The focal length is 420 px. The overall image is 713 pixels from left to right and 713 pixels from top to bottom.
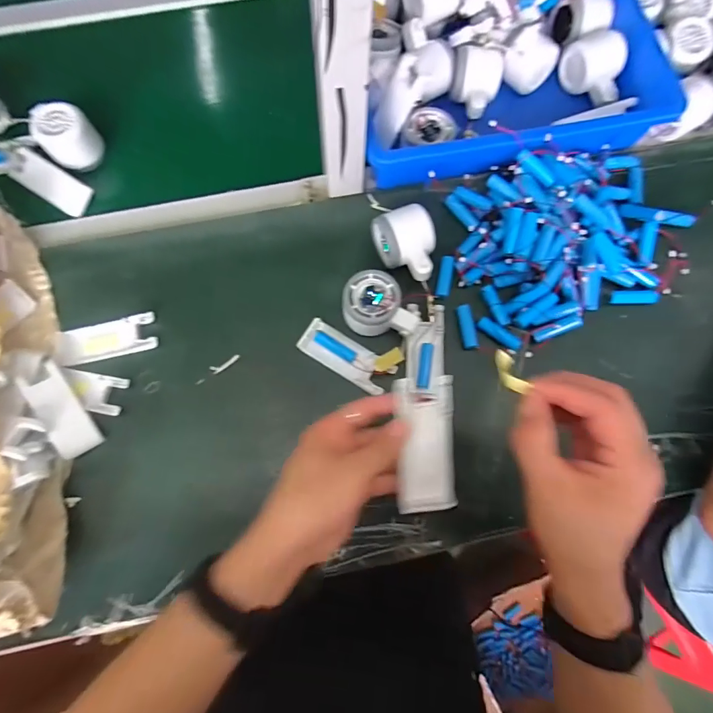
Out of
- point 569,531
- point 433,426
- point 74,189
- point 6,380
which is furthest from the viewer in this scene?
point 74,189

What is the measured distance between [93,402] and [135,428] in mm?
50

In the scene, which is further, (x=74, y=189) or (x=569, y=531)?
(x=74, y=189)

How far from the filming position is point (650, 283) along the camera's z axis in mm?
486

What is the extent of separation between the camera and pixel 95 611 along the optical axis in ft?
1.318

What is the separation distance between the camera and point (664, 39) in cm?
52.6

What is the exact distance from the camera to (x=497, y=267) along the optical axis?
46.6cm

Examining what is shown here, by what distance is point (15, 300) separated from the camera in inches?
18.18

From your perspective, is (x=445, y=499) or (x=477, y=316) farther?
(x=477, y=316)

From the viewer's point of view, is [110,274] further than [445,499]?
Yes

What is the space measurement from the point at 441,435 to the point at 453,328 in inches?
6.91

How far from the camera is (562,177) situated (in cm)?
45.8

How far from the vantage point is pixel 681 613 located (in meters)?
0.573

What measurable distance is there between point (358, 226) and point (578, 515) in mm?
376

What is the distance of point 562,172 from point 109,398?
0.545 m

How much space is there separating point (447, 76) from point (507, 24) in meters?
0.080

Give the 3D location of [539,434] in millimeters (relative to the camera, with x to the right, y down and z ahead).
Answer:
(115, 49, 262)

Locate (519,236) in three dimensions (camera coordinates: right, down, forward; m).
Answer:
(0.175, -0.128, 0.448)

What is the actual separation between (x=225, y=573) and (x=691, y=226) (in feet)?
2.048

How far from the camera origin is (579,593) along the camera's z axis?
26.6 cm

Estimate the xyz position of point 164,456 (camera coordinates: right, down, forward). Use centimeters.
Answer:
(-20.5, 10.7, 44.7)

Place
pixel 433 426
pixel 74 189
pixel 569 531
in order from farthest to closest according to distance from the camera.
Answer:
pixel 74 189, pixel 433 426, pixel 569 531

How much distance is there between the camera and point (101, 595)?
0.407 meters
